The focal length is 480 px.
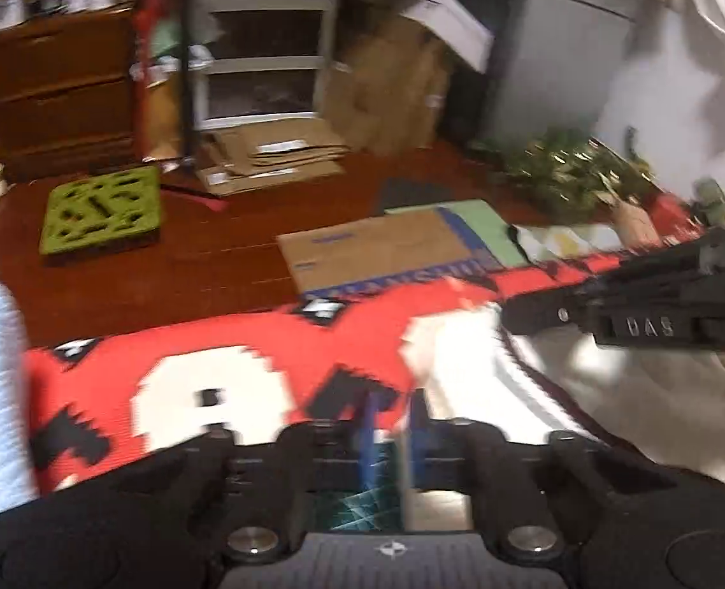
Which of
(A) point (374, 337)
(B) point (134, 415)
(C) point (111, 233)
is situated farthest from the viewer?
(C) point (111, 233)

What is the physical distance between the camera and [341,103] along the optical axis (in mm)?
1436

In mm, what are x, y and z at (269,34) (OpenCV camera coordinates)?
(-312, -839, 1354)

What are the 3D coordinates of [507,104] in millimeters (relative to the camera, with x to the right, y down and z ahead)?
(459, -613, 1389)

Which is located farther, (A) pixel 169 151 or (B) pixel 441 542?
(A) pixel 169 151

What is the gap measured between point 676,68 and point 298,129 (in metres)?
1.317

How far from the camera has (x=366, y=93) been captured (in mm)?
1374

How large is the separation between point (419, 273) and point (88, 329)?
0.708m

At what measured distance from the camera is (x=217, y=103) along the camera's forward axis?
4.756 feet

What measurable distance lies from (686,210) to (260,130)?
54.25 inches

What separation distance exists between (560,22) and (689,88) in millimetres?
510

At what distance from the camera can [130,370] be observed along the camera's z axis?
7.82 inches

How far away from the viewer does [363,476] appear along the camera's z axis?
10.0cm

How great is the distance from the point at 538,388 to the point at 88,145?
1391 mm

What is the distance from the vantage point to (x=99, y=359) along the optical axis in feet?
0.655

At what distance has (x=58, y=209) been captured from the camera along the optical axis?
99.7 centimetres

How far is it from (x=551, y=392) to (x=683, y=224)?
4.323ft

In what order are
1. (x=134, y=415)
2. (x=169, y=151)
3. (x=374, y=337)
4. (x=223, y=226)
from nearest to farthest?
(x=134, y=415) → (x=374, y=337) → (x=223, y=226) → (x=169, y=151)

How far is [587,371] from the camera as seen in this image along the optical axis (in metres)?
0.214

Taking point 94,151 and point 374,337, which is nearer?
point 374,337

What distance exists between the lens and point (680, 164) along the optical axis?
1.348 metres

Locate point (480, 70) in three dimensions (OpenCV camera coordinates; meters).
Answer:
(0.364, -0.707, 1.345)

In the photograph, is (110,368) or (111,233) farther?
(111,233)
